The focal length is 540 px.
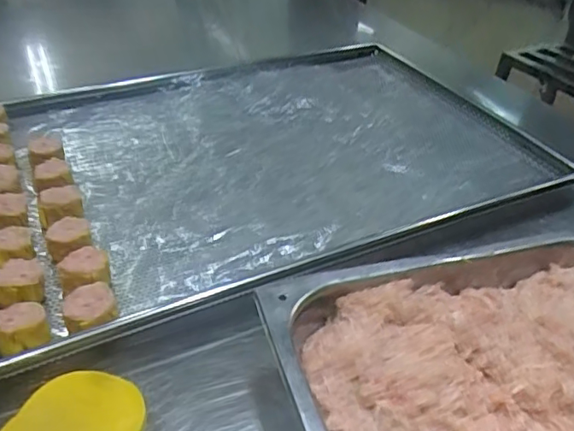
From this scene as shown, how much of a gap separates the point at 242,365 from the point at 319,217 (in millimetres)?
181

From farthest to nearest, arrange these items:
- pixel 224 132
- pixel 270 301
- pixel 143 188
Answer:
pixel 224 132 > pixel 143 188 > pixel 270 301

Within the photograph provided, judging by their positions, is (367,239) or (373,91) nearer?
(367,239)

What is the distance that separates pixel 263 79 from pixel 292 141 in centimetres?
15.3

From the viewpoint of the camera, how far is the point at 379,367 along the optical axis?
1.135 ft

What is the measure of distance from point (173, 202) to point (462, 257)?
29.7 centimetres

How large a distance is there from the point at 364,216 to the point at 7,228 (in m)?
0.332

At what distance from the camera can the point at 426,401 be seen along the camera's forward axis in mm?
330

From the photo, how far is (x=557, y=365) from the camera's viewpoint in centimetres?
36.7

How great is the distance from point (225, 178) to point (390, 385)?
33.9 centimetres

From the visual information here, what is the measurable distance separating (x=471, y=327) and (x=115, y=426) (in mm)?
247

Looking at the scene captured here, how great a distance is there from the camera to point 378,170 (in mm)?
627

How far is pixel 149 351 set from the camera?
0.428m

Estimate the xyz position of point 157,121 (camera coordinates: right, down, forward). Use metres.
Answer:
(-0.164, -0.120, 0.688)

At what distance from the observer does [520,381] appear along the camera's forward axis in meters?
0.356

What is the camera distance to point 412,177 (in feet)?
2.061

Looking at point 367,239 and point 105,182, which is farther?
point 105,182

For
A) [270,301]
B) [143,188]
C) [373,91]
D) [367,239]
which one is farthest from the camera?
[373,91]

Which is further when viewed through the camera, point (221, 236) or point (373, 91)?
point (373, 91)

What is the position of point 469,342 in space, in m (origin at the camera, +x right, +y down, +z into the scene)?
(0.127, 0.089, 0.378)

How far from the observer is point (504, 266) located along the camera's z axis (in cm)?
44.2

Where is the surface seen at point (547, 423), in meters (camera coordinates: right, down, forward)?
(0.166, 0.132, 0.345)

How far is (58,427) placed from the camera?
1.100 ft
